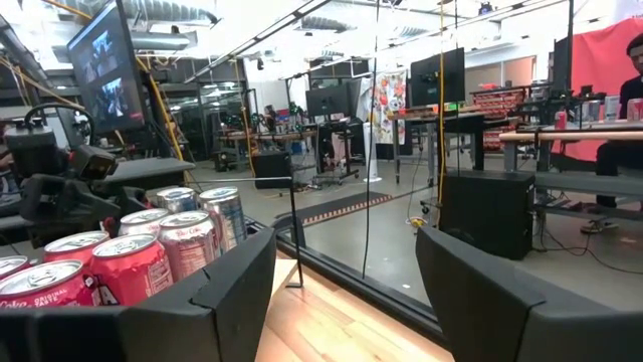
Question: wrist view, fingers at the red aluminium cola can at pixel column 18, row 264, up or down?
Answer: Down.

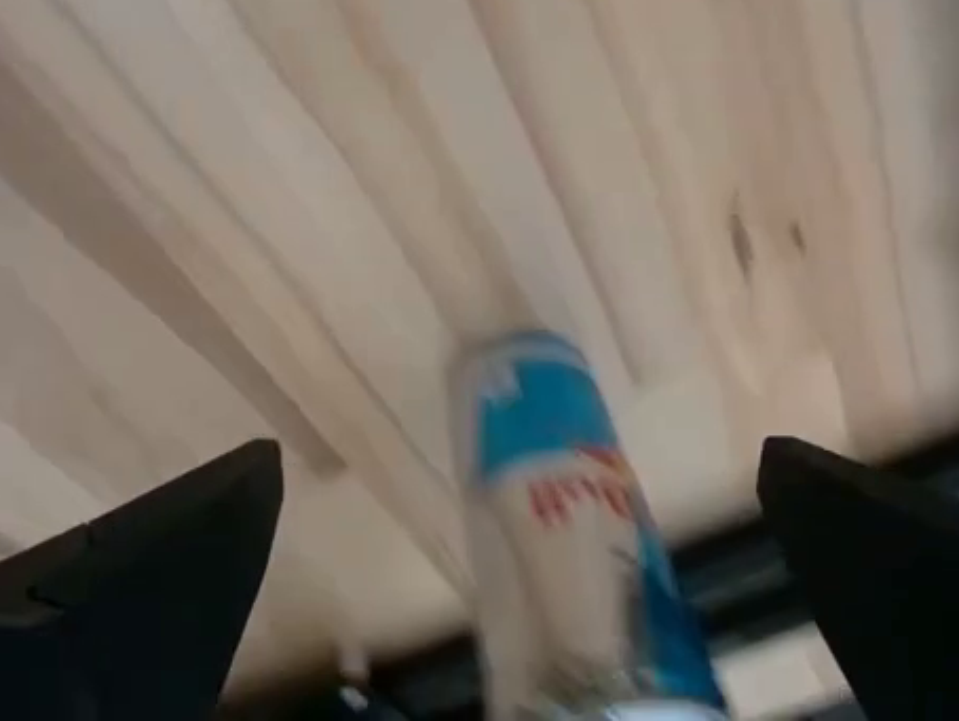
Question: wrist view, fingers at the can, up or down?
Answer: Down.

